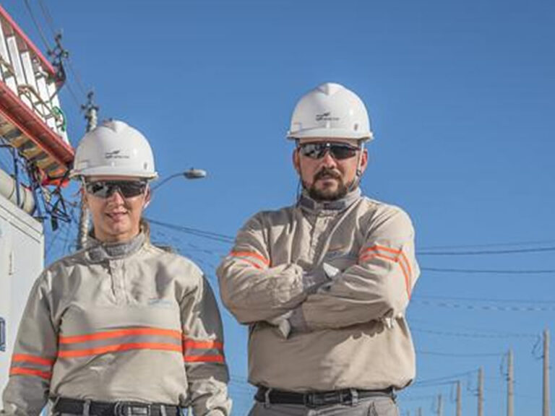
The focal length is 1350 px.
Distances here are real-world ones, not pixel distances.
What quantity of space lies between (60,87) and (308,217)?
288 inches

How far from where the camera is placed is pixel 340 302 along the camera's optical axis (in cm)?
532

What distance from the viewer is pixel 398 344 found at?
5.48m

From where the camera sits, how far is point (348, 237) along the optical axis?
18.5 ft

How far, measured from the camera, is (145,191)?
5.85m

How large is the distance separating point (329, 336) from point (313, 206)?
613 mm

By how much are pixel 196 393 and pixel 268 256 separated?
0.65 m

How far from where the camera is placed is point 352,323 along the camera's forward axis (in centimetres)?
539

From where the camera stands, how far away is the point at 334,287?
535 cm

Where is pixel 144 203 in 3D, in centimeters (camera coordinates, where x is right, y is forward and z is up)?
(-58, 585, 2)

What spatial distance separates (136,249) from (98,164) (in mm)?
409

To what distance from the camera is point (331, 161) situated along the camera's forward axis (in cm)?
562

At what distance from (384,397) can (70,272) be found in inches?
56.0

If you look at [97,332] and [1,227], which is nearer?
[97,332]

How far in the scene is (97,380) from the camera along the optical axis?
5.45m

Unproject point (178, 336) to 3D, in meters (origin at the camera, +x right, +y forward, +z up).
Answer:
(-0.41, 5.57, -0.53)

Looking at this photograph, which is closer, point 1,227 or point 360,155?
point 360,155

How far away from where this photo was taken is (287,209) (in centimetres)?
584

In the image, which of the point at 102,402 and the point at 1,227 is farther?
the point at 1,227

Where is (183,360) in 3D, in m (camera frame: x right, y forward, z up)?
(-0.39, 5.58, -0.63)

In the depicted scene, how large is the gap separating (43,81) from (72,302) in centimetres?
674
